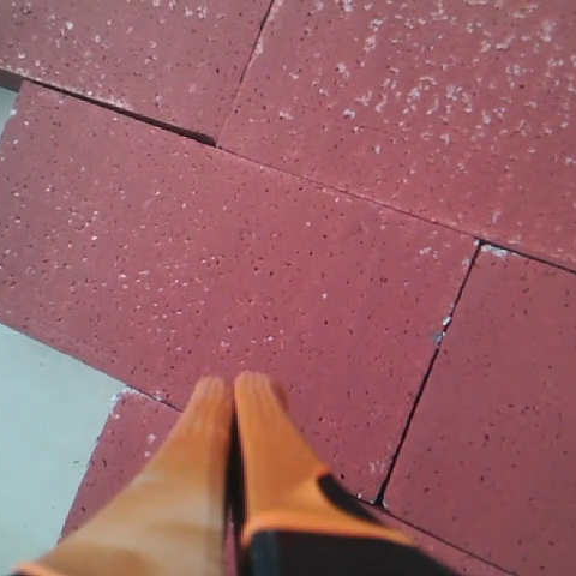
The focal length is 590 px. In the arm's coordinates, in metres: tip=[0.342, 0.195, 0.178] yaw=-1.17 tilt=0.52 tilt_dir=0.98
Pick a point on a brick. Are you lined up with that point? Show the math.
Brick: pixel (509, 471)
Where the gripper would land: (328, 360)
Gap right in the picture ≈ 0.071 m
Gap up in the picture ≈ -0.040 m
Picture right, in the arm's axes = (cos(yaw), sin(yaw)) = (cos(-1.17), sin(-1.17)) = (0.390, -0.921)
Picture up, in the arm's axes = (-sin(yaw), cos(yaw)) = (0.921, 0.390)
Move = gap right × picture right + gap up × picture up = 0.071 × (0.390, -0.921) + (-0.040) × (0.921, 0.390) = (-0.009, -0.081) m
New position = tip + move = (0.342, 0.195) + (-0.009, -0.081) = (0.333, 0.114) m
Distance to move = √((-0.009)² + (-0.081)²) = 0.081 m
Lined up (within 0.02 m)? 0.081 ≥ 0.02, so no
